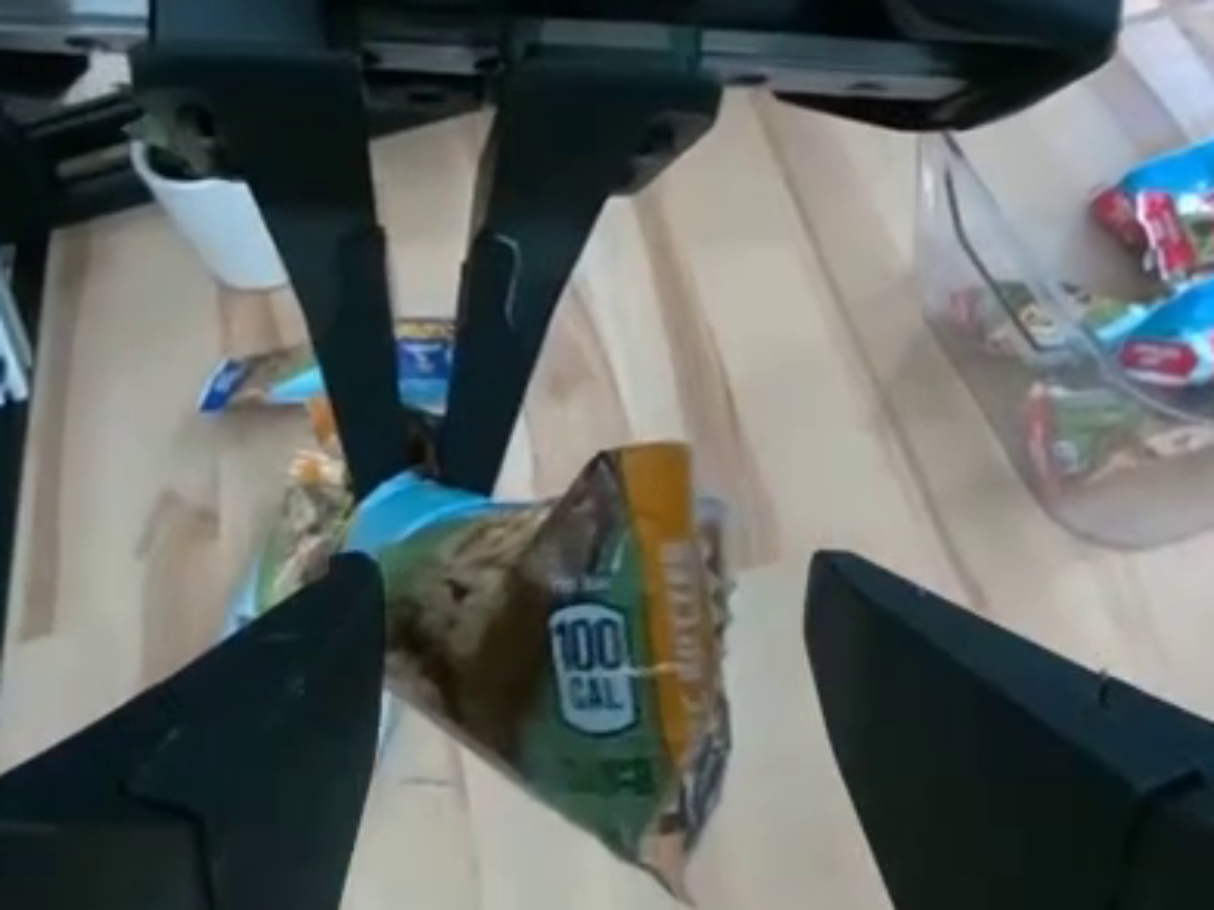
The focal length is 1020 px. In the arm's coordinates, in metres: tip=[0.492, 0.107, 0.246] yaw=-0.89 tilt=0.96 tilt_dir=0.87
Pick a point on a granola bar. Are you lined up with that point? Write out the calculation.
Granola bar: pixel (544, 663)
Spot straight below the gripper: (623, 611)
Error right in the image ≈ -0.007 m
Error up in the image ≈ -0.007 m
Image right, in the arm's axes = (cos(yaw), sin(yaw)) = (cos(-0.89), sin(-0.89)) = (0.629, -0.777)
Image up, in the arm's axes = (-sin(yaw), cos(yaw)) = (0.777, 0.629)
Move = error right × image right + error up × image up = -0.007 × (0.629, -0.777) + (-0.007) × (0.777, 0.629) = (-0.010, 0.001) m
New position = tip + move = (0.492, 0.107) + (-0.010, 0.001) = (0.482, 0.108) m
Length of the move = √((-0.010)² + 0.001²) = 0.010 m
Lined up (within 0.02 m)? 0.010 < 0.02, so yes
